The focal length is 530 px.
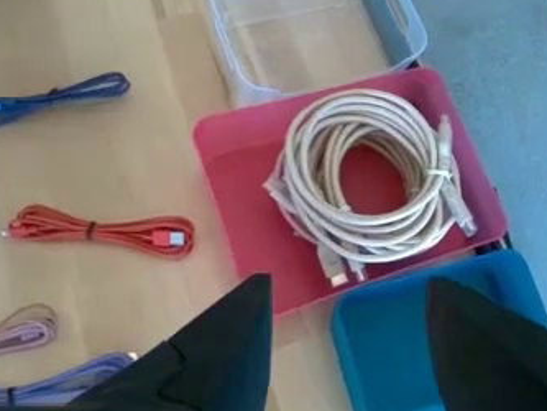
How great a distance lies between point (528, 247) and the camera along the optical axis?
147.9 centimetres

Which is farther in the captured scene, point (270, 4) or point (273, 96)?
point (270, 4)

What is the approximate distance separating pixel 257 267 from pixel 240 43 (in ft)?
0.809

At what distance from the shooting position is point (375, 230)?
0.434 metres

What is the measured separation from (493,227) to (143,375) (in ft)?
1.528

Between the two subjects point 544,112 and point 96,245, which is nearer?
point 96,245

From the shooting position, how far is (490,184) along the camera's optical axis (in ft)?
1.605

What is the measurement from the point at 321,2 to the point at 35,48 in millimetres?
308

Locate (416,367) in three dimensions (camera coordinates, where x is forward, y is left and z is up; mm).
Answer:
(492, -134, -151)

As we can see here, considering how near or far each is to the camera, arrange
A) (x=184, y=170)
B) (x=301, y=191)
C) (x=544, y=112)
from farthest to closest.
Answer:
(x=544, y=112) > (x=184, y=170) > (x=301, y=191)

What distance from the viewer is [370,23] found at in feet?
1.981

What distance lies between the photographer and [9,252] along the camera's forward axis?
48.3 centimetres

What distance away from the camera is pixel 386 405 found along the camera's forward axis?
0.479 m

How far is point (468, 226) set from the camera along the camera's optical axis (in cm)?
45.1

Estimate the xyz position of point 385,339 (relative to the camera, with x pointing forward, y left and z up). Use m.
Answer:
(0.496, -0.105, -0.126)

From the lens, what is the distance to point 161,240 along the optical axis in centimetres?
48.7

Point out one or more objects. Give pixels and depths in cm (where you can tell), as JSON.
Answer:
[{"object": "coiled beige cable", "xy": [365, 184]}, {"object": "blue bin", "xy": [391, 357], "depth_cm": 49.2}]

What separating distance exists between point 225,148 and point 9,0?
0.909 feet
